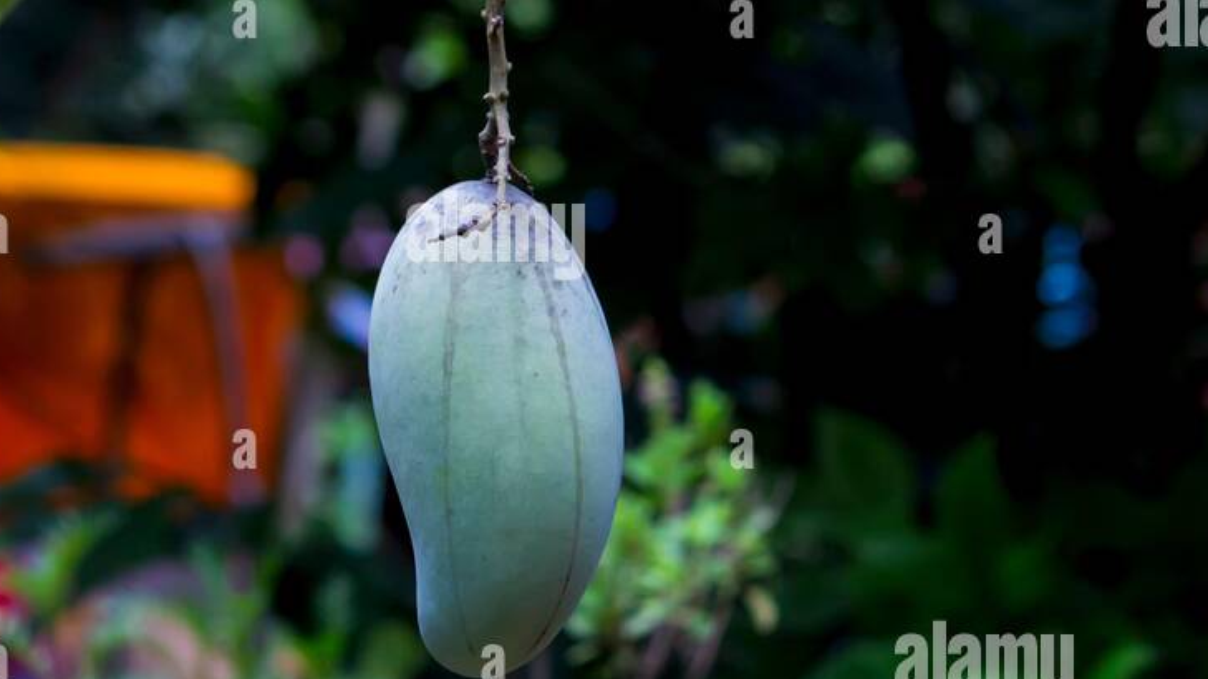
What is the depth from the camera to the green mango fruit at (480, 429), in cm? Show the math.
Edge pixels: (452, 186), (545, 650)
Physical size across the line of sight ≈ 12.0 cm
Size in pixels = √((545 - 452)² + (650 - 186)²) = 473 px
Focal length ≈ 1990 px
Depth = focal length · physical size / size in pixels = 1990 · 12.0 / 473 = 50.5 cm
